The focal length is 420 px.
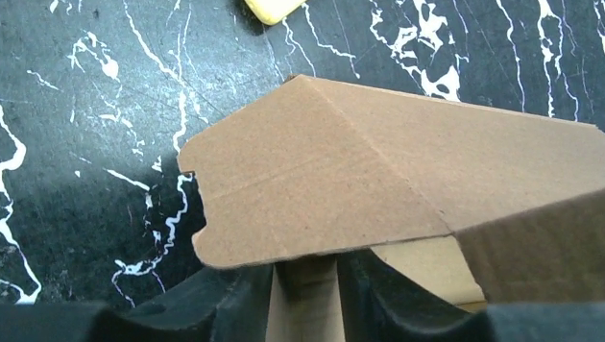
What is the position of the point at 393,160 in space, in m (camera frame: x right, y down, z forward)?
(0.024, -0.003, 0.111)

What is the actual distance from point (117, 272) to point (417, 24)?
19.2cm

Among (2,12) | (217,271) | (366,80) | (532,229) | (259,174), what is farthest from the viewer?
(366,80)

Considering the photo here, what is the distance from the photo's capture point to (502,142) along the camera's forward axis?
0.476 ft

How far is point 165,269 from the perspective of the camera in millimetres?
174

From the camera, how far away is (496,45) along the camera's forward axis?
0.251m

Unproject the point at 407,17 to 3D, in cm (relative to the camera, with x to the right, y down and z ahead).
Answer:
(5.7, -8.2, 22.4)

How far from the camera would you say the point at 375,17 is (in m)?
0.215

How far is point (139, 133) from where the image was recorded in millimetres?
170

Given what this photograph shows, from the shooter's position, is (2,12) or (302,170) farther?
(2,12)

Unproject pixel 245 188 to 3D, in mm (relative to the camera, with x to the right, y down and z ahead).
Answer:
(-16, 5, 117)

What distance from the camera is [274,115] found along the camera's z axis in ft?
0.458

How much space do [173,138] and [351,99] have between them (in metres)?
0.079

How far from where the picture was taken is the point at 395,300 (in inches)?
3.15

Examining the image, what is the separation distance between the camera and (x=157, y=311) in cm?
7.3

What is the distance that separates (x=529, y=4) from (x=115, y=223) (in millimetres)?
271

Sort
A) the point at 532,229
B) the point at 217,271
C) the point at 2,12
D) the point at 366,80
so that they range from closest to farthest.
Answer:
the point at 532,229 → the point at 217,271 → the point at 2,12 → the point at 366,80

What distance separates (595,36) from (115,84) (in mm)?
314

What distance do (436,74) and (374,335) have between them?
196mm

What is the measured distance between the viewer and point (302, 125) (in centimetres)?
13.1

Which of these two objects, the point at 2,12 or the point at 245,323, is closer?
the point at 245,323

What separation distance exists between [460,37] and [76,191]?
8.36 inches

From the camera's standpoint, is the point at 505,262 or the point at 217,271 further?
the point at 217,271
